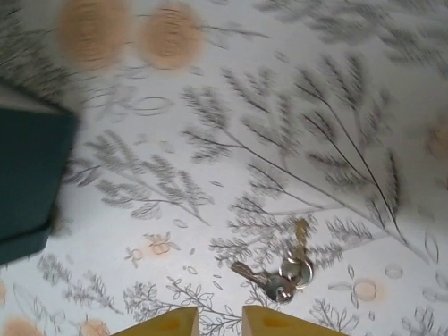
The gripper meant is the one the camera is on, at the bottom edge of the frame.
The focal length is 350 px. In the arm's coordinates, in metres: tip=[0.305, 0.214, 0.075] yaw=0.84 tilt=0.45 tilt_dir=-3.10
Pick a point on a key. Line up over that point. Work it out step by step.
Key: pixel (281, 281)
Spot straight below the gripper: (266, 248)
Offset right in the picture ≈ 0.006 m
Offset up in the picture ≈ -0.015 m
Picture right, in the arm's axes = (cos(yaw), sin(yaw)) = (cos(0.84), sin(0.84)) = (0.667, 0.745)
Picture up, in the arm's axes = (-sin(yaw), cos(yaw)) = (-0.745, 0.667)
Move = offset right × picture right + offset up × picture up = 0.006 × (0.667, 0.745) + (-0.015) × (-0.745, 0.667) = (0.015, -0.006) m
Target = tip + move = (0.305, 0.214) + (0.015, -0.006) = (0.320, 0.208) m
Length of the move = √(0.015² + (-0.006)²) = 0.016 m
Lined up before moving (within 0.02 m)? 0.016 < 0.02, so yes
